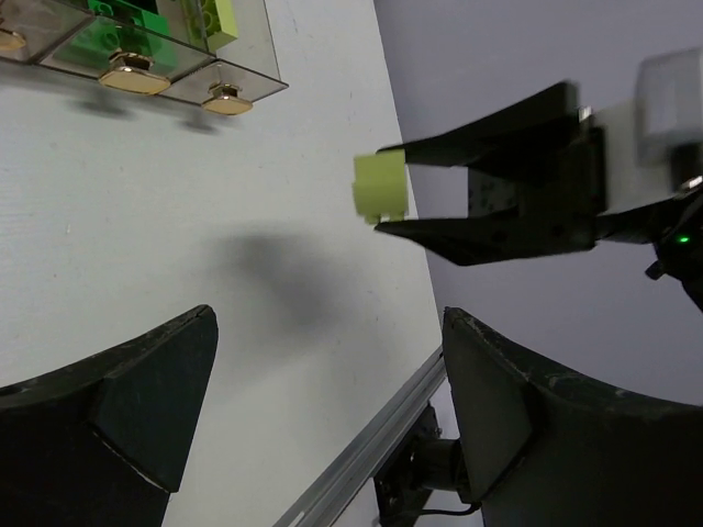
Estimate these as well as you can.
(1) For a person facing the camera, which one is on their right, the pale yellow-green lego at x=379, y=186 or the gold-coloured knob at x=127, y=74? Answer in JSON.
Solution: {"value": "the gold-coloured knob"}
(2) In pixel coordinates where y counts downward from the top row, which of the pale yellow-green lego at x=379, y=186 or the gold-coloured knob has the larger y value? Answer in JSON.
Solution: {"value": "the pale yellow-green lego"}
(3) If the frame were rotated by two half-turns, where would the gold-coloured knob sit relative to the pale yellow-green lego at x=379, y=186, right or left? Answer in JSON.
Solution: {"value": "left"}
